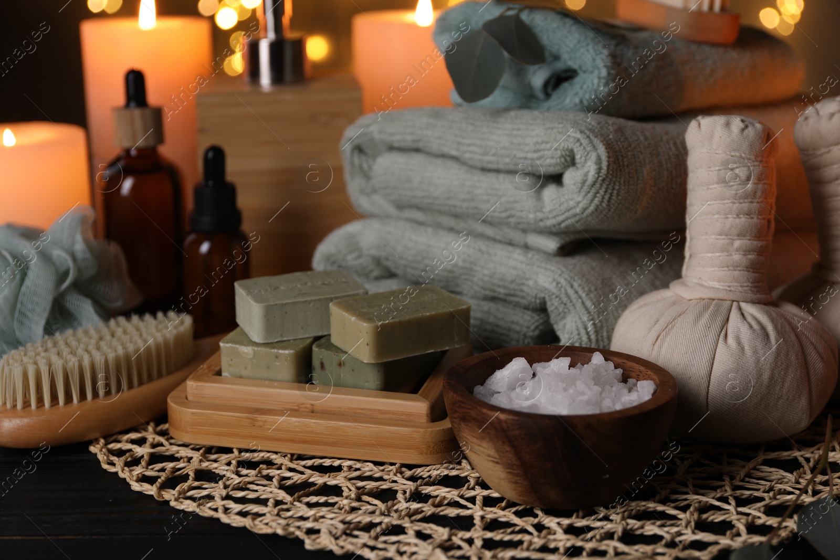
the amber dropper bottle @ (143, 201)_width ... 1.9 inches
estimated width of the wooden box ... 4.3 inches
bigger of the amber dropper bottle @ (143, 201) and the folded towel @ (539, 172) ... the folded towel
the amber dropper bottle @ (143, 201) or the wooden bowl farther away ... the amber dropper bottle
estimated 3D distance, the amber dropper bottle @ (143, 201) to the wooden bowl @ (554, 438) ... 13.3 inches
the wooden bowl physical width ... 3.2 inches
